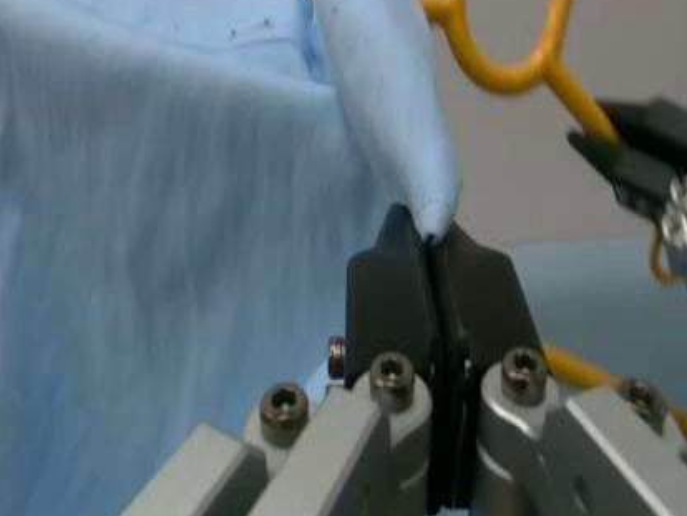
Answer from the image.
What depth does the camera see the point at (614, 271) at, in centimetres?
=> 79.7 cm
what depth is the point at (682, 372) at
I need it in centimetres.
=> 80.4 cm
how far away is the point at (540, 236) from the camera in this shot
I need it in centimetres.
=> 80.1 cm
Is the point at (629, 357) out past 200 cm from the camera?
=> No
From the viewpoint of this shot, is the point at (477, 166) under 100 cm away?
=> Yes
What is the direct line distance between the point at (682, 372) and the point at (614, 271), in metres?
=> 0.161 m
